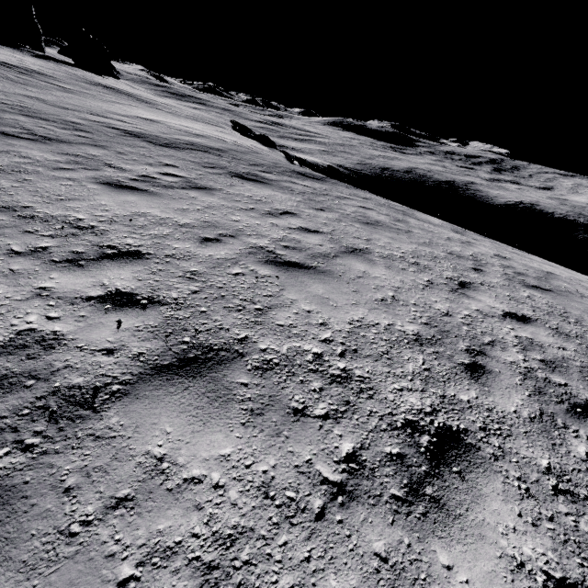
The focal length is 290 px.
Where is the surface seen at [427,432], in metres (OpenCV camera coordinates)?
(1.13, 1.17, 2.49)

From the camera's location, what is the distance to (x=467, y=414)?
109 inches

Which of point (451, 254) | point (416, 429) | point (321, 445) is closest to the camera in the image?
point (321, 445)

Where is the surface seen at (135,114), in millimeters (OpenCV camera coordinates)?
(-9248, -10481, 17156)

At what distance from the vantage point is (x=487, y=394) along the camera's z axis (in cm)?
307

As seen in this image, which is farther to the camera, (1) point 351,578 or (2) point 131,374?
(2) point 131,374

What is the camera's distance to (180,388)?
232 centimetres

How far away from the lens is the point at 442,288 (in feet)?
17.3

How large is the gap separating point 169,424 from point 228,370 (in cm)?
64

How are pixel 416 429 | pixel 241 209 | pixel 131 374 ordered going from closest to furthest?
pixel 131 374
pixel 416 429
pixel 241 209

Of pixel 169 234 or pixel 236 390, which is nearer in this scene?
pixel 236 390

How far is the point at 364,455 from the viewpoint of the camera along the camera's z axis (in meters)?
2.19

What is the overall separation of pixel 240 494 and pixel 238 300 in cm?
210

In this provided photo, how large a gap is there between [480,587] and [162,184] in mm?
7825

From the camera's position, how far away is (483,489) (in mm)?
2168

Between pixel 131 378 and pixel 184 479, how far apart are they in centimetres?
92

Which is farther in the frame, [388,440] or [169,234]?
[169,234]

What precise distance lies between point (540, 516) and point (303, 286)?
314 cm

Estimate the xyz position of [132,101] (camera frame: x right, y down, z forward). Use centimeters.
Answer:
(-1268, -1514, 2312)

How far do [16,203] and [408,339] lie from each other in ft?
19.4

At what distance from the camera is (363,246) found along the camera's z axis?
246 inches

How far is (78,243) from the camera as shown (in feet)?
12.5

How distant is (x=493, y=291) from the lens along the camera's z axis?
5715mm
